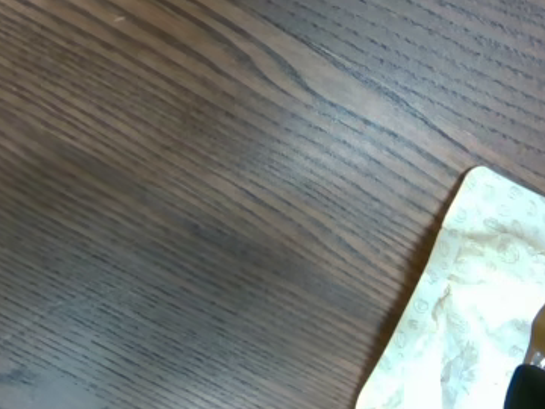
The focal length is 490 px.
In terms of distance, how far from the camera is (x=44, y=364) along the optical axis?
191 millimetres

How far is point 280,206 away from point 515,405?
0.11 m

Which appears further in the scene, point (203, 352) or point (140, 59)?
point (203, 352)

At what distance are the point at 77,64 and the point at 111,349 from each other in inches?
4.36

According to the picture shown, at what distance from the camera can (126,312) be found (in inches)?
7.51

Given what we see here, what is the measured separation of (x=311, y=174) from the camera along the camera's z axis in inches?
7.40

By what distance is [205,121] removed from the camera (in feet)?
0.59

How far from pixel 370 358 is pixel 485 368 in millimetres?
43

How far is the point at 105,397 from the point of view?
0.20m

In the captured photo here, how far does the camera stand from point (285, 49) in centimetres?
17.9

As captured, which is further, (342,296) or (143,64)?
(342,296)

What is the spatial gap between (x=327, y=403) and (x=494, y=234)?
95 millimetres

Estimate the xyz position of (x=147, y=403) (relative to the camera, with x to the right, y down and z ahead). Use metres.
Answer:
(-0.052, 0.083, 0.198)

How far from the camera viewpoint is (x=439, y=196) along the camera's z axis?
194mm

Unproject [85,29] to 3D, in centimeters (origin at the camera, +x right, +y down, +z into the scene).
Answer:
(-6.7, -6.2, 17.2)

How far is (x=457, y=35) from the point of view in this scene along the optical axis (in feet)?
0.60

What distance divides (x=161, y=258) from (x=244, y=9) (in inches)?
3.80

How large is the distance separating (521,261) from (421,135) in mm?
59

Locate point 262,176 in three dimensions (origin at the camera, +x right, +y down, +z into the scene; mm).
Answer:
(-4, -10, 186)

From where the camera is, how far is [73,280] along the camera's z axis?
18.7 centimetres
